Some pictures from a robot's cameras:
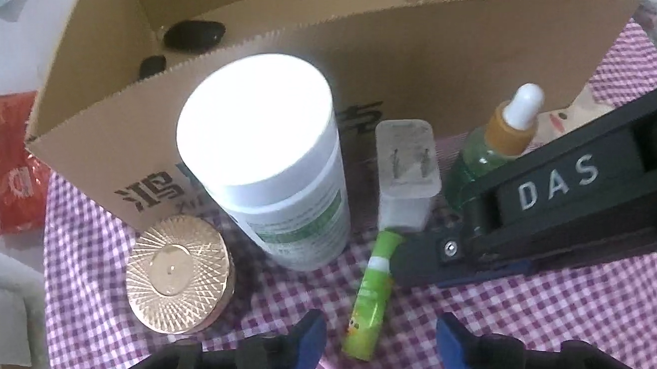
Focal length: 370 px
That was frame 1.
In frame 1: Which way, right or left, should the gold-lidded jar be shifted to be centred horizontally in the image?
right

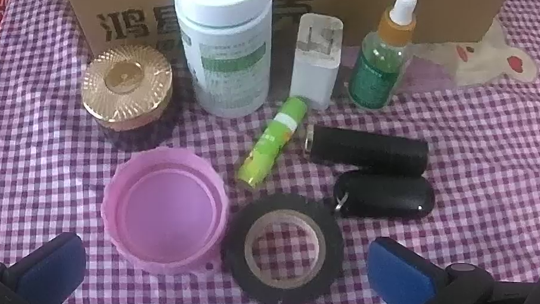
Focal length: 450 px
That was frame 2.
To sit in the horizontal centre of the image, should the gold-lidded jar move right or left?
right

